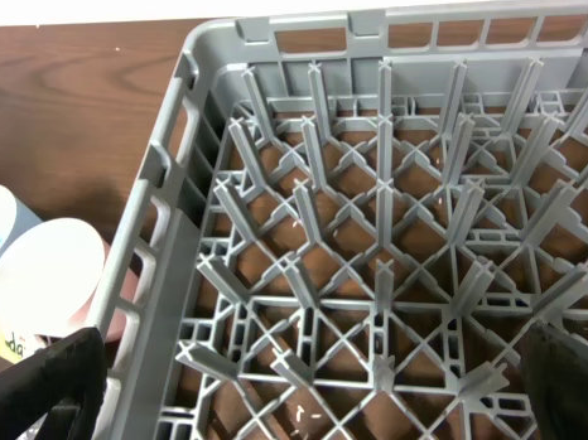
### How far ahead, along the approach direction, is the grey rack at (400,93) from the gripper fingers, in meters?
~0.320 meters

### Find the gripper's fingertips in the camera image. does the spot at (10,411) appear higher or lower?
lower

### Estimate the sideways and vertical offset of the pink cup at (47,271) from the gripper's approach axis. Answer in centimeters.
left by 17.3 centimeters, down by 7.4 centimeters

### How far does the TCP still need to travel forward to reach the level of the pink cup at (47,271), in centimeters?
~15.0 centimeters

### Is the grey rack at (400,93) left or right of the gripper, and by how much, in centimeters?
right by 7.8 centimeters

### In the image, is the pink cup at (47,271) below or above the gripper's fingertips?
above

